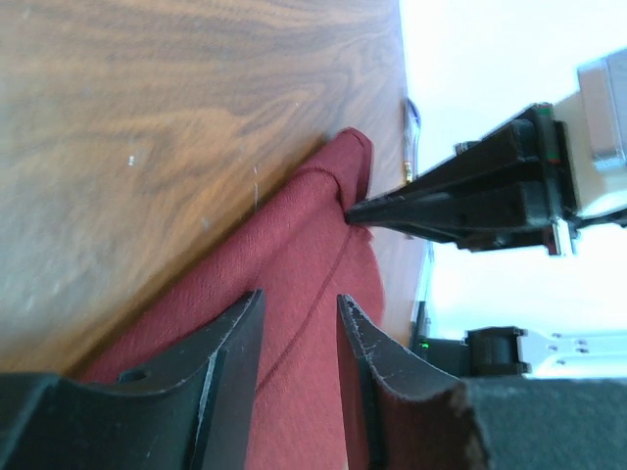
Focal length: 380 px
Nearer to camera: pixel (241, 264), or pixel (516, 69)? Pixel (241, 264) is closer to the camera.
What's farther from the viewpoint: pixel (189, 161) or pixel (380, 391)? My answer is pixel (189, 161).
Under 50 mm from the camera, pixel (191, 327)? No
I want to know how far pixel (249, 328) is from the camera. Somewhere near 118 mm.
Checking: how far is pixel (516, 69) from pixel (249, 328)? About 647 mm apart.
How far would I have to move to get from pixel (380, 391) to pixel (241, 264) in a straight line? About 88 mm apart.
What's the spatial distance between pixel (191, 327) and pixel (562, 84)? It's about 678 mm.
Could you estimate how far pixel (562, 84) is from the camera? Looks like 583 mm.
